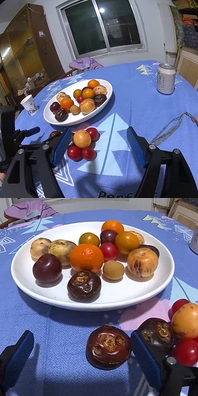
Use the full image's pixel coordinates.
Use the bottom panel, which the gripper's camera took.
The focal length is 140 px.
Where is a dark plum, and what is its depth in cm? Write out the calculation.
Location: (47, 268)
Edges: (37, 280), (59, 258)
Span in pixels = √((59 − 37)² + (280 − 258)²) = 31 px
Physical span ≈ 3.9 cm
Distance from the camera = focal length × physical span ÷ span in pixels = 140 × 3.9 ÷ 31 = 17.6 cm
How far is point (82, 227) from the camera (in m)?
0.291
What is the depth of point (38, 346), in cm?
13.6
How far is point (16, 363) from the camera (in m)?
0.079
